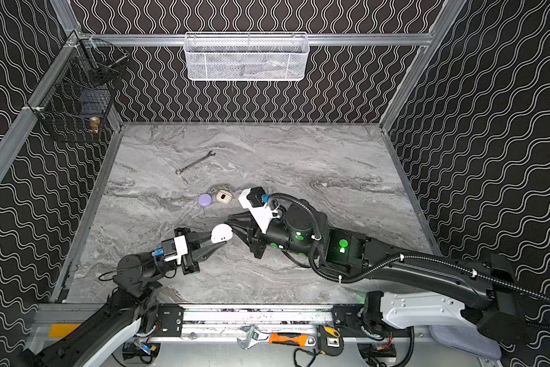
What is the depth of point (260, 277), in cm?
83.6
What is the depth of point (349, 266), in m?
0.50
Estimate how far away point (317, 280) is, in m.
0.83
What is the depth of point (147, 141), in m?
1.17
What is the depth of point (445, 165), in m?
0.89
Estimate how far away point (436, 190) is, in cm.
92.8
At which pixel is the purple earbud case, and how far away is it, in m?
(204, 199), 0.980 m
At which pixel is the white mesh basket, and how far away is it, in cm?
(252, 56), 103.6 cm
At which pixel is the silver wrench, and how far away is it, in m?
(177, 172), 1.069 m
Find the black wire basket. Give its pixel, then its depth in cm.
(80, 101), 92.7 cm
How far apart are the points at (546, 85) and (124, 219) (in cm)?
115.1
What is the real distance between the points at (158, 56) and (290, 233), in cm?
82.1
